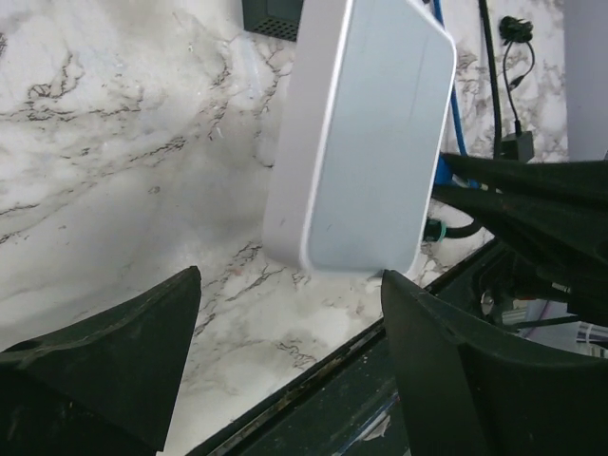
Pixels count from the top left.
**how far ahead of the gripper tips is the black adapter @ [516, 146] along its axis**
Roughly 26.4 centimetres ahead of the tips.

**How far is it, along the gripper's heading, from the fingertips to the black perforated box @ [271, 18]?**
Around 14.3 centimetres forward.

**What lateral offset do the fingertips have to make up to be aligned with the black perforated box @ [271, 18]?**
Just about 1.3 centimetres left.

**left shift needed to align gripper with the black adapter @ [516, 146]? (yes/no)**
No.

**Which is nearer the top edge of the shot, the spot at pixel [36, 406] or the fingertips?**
The fingertips are closer to the top edge than the spot at pixel [36, 406].

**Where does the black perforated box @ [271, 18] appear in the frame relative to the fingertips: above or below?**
In the frame, the black perforated box @ [271, 18] is above the fingertips.

